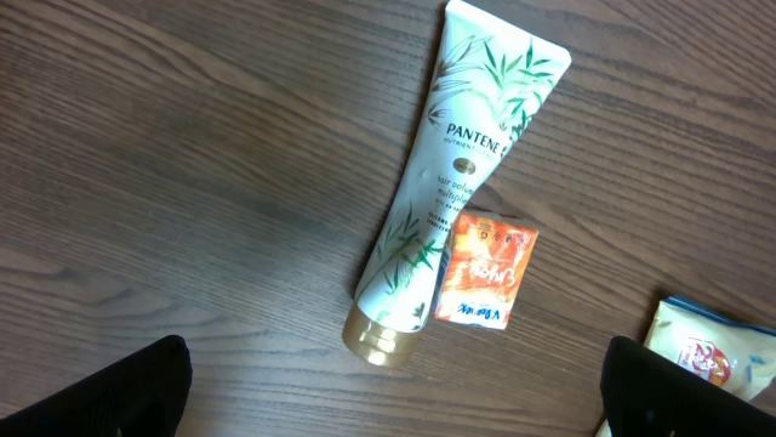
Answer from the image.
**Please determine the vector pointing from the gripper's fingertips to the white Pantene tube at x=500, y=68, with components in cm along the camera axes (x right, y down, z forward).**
(6.1, -11.6, 11.8)

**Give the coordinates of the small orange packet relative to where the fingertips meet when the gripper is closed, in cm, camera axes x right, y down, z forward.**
(6.5, -1.9, 15.1)

